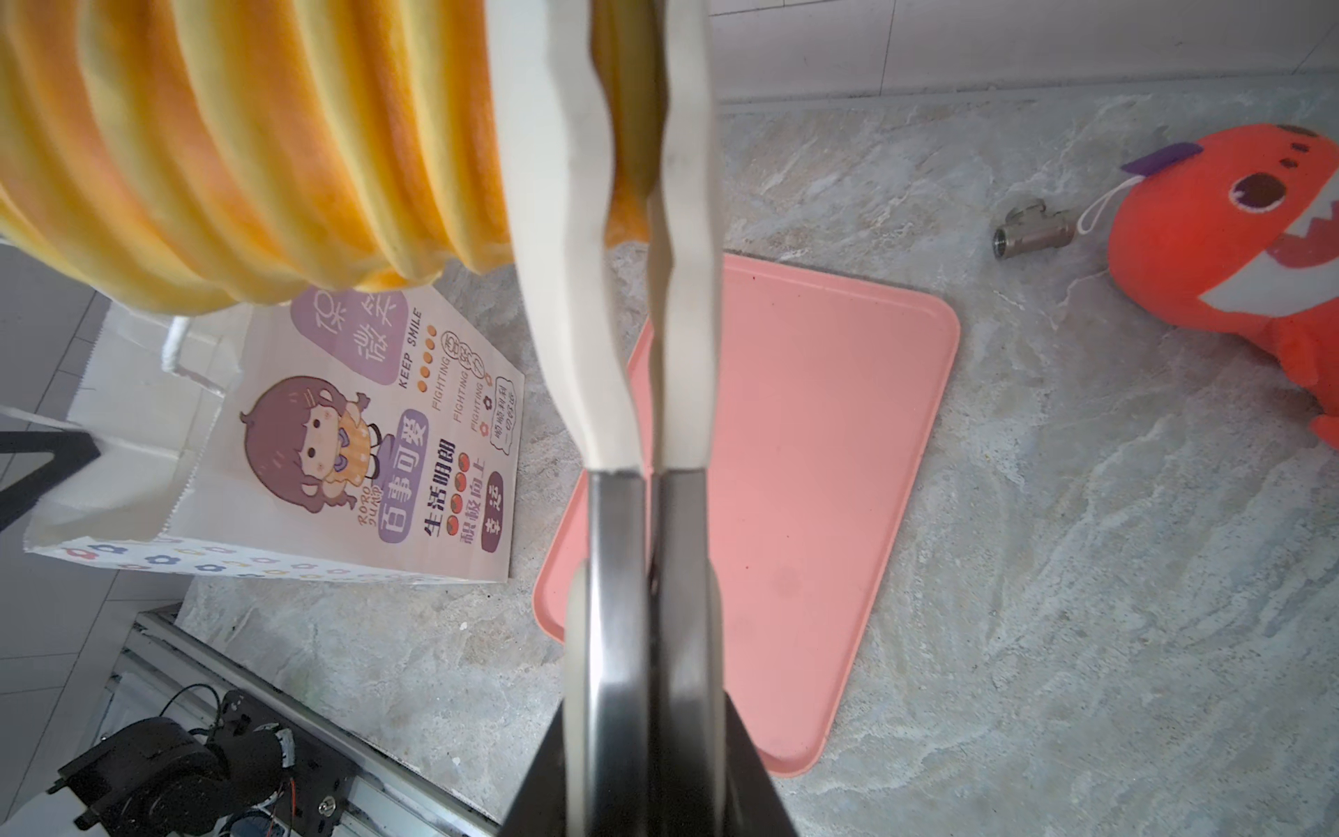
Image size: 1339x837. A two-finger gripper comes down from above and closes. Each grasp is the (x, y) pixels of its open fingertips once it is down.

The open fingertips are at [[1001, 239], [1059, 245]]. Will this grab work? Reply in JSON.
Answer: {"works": false, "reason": "too_narrow"}

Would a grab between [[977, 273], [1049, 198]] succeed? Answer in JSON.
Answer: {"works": true}

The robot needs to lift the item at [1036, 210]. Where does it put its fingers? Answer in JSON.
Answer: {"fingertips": [[1020, 205], [1036, 266]]}

